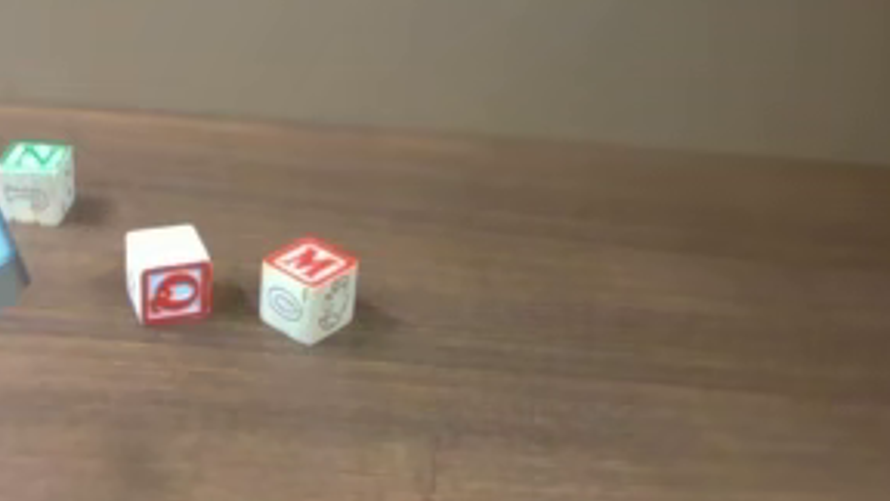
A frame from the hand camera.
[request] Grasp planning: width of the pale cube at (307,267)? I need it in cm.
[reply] 3.9 cm
